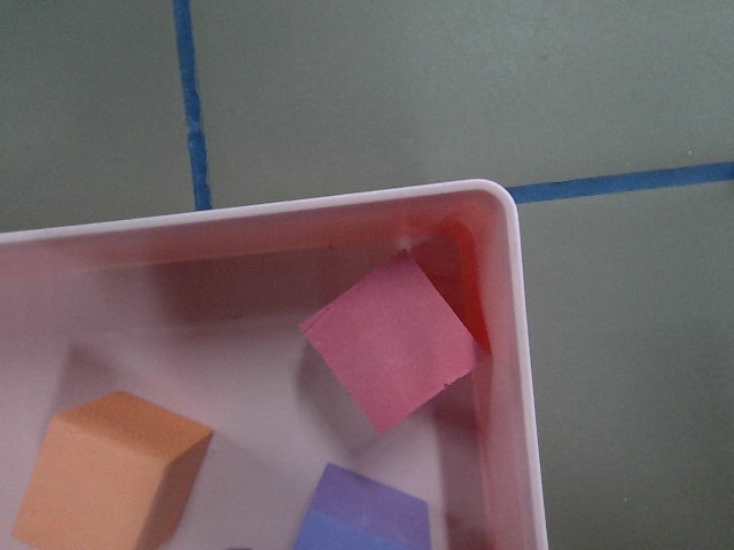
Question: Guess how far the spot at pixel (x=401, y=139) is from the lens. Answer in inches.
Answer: around 12.0 inches

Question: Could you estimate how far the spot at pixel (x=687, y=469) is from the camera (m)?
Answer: around 0.291 metres

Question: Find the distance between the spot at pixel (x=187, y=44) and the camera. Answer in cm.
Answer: around 31.4 centimetres

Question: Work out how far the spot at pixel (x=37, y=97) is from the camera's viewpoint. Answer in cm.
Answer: around 31.9 centimetres

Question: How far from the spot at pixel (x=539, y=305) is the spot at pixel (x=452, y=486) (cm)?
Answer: around 11.3 centimetres

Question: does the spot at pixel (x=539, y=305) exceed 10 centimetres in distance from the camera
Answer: yes

